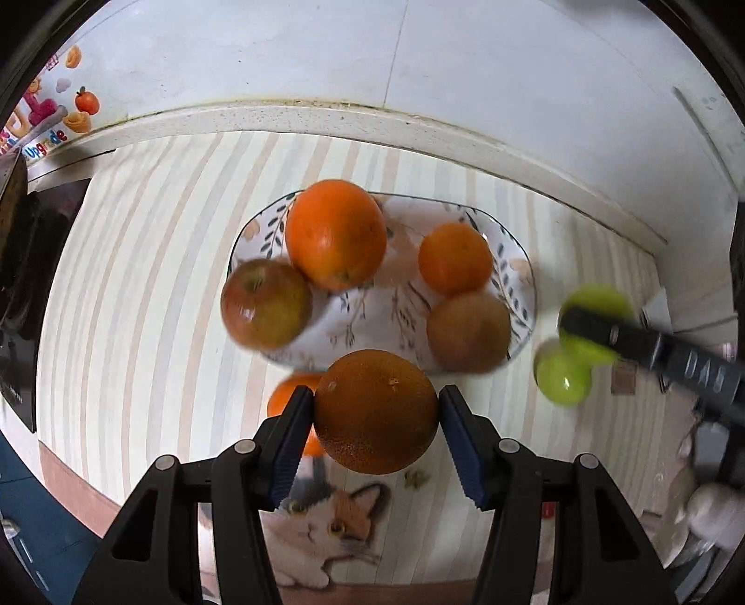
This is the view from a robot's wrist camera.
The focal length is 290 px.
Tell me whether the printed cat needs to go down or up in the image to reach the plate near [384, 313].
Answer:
up
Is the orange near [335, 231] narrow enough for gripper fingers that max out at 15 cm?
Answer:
yes
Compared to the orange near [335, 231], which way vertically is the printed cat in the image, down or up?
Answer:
down
